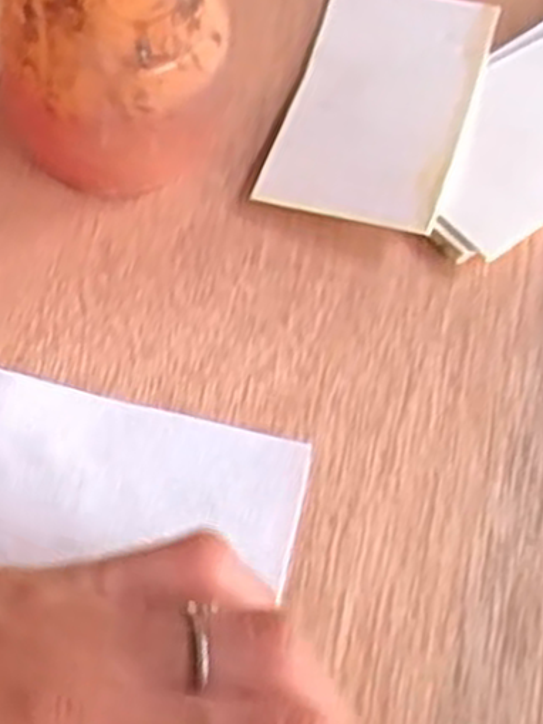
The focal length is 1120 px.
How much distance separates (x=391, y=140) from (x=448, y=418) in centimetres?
8.3

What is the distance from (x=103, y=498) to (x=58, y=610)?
5.6 centimetres

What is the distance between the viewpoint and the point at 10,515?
0.27 m

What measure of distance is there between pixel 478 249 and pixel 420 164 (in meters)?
0.03

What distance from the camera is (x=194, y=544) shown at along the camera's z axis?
0.24m

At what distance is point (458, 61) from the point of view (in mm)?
339

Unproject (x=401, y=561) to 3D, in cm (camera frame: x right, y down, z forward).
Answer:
(3.0, 4.7, 27.4)

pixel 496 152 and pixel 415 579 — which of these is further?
pixel 496 152

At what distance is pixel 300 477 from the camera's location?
279 millimetres

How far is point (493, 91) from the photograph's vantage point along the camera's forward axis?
337 millimetres

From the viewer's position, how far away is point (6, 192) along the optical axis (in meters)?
0.32

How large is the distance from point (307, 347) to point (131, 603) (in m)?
0.10

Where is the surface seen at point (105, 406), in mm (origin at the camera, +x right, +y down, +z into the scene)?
(-42, 11, 285)

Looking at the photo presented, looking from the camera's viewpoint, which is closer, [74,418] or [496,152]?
[74,418]

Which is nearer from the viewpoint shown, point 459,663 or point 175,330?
point 459,663

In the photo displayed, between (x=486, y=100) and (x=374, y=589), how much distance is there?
0.15 meters

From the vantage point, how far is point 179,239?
12.29 inches

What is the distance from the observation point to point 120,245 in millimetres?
309

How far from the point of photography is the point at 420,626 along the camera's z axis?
0.876 ft

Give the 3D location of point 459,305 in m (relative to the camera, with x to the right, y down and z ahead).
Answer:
(0.049, -0.015, 0.307)

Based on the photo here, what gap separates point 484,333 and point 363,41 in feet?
0.34
